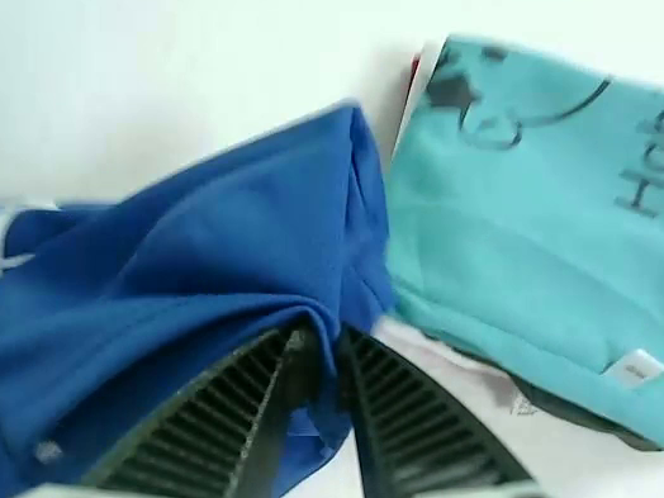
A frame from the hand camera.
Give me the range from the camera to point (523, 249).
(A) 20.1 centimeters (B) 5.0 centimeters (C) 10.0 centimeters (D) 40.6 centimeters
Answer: A
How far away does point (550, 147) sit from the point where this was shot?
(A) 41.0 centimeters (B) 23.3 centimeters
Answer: B
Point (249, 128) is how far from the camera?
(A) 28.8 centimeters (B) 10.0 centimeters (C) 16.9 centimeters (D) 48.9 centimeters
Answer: A
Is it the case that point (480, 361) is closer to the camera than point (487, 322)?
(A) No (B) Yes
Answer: A
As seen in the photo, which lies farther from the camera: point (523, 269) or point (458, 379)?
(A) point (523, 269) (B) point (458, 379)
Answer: B
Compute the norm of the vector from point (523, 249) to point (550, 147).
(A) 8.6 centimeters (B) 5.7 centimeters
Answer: B
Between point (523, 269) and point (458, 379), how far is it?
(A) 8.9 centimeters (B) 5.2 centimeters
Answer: A
